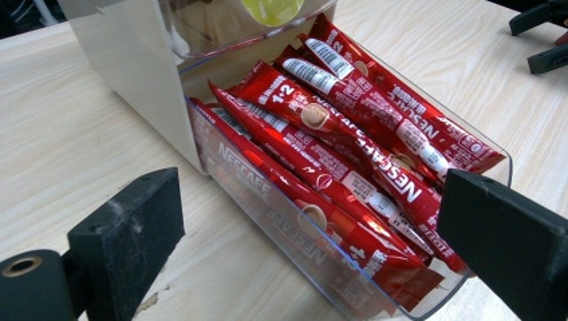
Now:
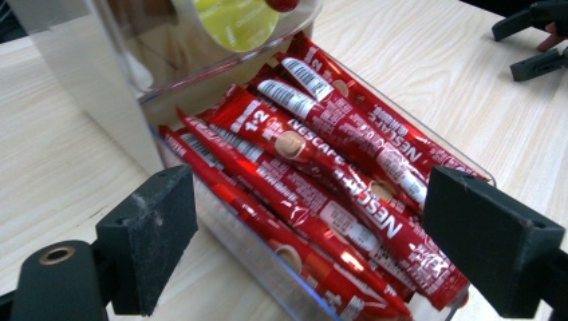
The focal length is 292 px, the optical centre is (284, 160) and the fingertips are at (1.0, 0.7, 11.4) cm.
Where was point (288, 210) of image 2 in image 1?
[313, 175]
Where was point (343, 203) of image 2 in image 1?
[363, 174]
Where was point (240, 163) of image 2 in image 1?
[267, 132]
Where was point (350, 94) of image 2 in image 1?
[370, 74]
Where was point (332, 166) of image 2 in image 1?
[354, 135]
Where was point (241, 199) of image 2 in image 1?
[269, 164]
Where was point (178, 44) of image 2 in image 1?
[215, 16]
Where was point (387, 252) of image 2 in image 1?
[406, 218]
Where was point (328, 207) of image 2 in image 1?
[350, 177]
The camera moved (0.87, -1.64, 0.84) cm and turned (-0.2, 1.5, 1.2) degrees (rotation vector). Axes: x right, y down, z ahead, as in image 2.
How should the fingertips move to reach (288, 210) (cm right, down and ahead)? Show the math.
In image 1: (313, 175)
Lens distortion: small
Corrected for the turn = (313, 175) rotated by (0.2, -1.5, -1.2) degrees = (306, 173)
Shift in y = 173 - 210 = -37 px
Pixels from centre = 173 - 160 = 13 px
Depth = (focal length * move down - pixels from centre * move ahead) / shift = (292 * (-1.64) - 13 * 0.84) / (-37) = (-478.88 - 10.92) / (-37) = -489.8 / (-37) = 13.2 cm
Right of the camera = (x - centre x) * depth / focal length = (288 - 284) * 13.2 / 292 = 0.2 cm
Down from the camera = (y - centre y) * depth / focal length = (210 - 160) * 13.2 / 292 = 2.3 cm
Offset = (right, down, depth) - fingertips = (0.2, 2.3, 13.2) - (1.0, 0.7, 11.4) = (-0.8, 1.6, 1.8) cm
Is that point where the fingertips would close? no
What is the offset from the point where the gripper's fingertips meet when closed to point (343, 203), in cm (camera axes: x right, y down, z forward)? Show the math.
In image 1: (363, 174)
Lens distortion: small
Corrected for the turn = (363, 174) rotated by (0.2, -1.5, -1.2) degrees = (355, 171)
Shift in y = 171 - 203 = -32 px
Pixels from centre = 171 - 160 = 11 px
Depth = (focal length * move down - pixels from centre * move ahead) / shift = (292 * (-1.64) - 11 * 0.84) / (-32) = (-478.88 - 9.24) / (-32) = -488.12 / (-32) = 15.3 cm
Right of the camera = (x - centre x) * depth / focal length = (343 - 284) * 15.3 / 292 = 3.1 cm
Down from the camera = (y - centre y) * depth / focal length = (203 - 160) * 15.3 / 292 = 2.3 cm
Offset = (right, down, depth) - fingertips = (3.1, 2.3, 15.3) - (1.0, 0.7, 11.4) = (2.1, 1.6, 3.9) cm
Is that point where the fingertips would close? no
